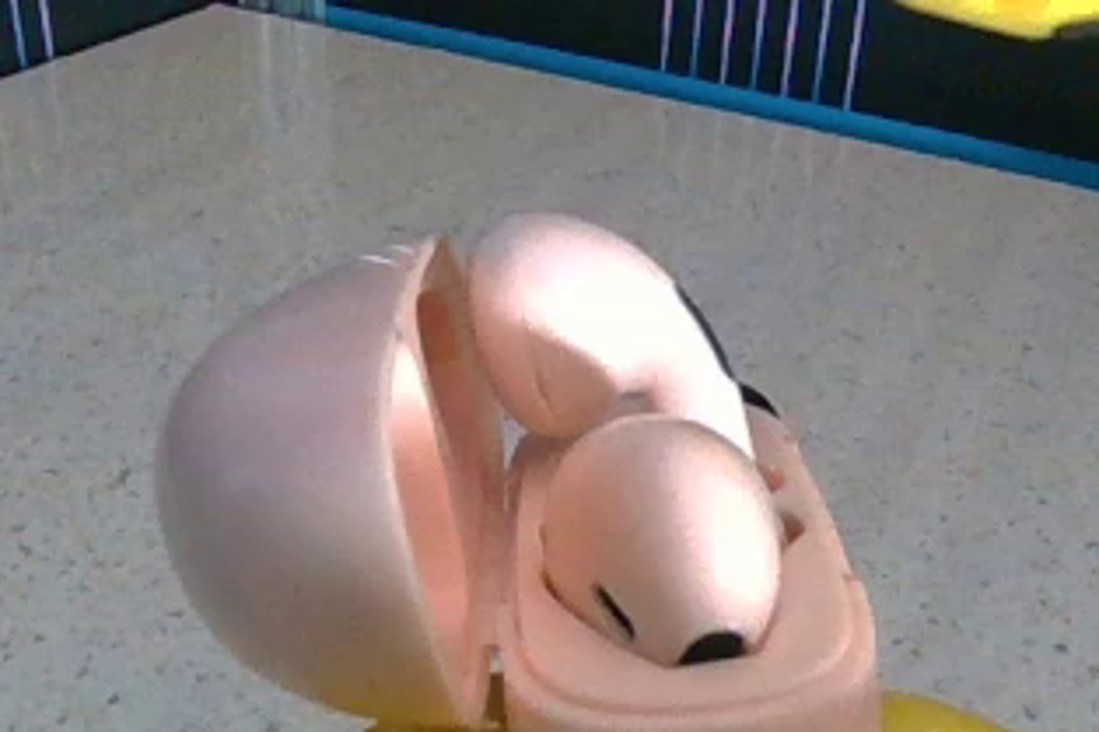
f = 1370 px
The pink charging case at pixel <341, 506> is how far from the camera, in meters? 0.065 m
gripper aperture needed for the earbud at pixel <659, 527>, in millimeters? 13 mm
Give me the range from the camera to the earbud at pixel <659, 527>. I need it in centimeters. 6.9 cm
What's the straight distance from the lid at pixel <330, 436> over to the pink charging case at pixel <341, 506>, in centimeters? 0.4 cm
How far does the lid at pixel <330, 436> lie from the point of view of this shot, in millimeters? 67 mm
